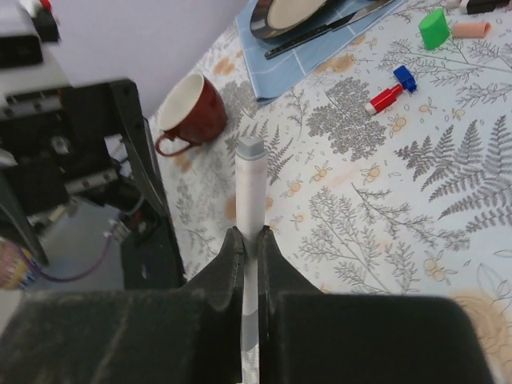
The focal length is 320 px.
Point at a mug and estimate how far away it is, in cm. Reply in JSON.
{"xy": [193, 116], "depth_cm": 47.2}
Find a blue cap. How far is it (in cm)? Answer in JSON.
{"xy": [404, 76], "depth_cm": 32.7}
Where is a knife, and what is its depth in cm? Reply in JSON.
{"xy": [358, 15], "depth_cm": 43.2}
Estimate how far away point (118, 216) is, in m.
0.66
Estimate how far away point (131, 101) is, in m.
0.28
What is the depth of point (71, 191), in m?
0.29
